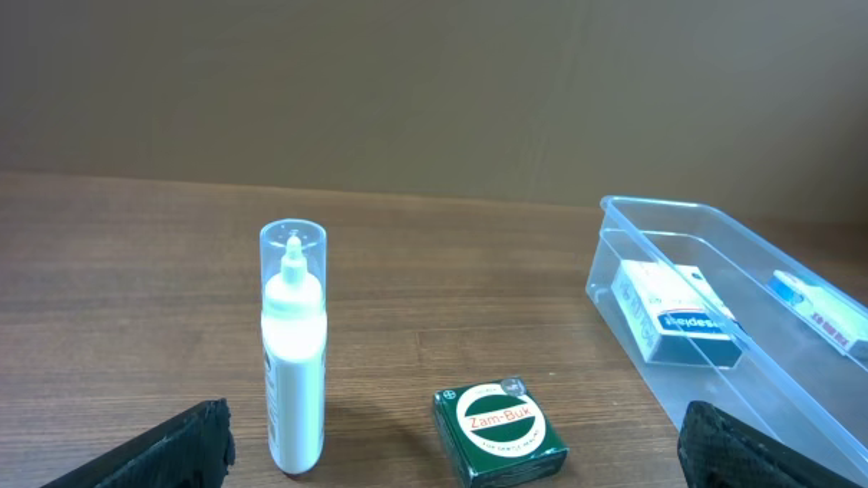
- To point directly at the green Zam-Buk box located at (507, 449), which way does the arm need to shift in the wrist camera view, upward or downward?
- Down in the wrist-cam view.
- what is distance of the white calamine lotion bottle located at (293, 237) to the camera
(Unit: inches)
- That's 8.1 inches.
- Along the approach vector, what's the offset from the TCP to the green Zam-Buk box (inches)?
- 4.8 inches more.
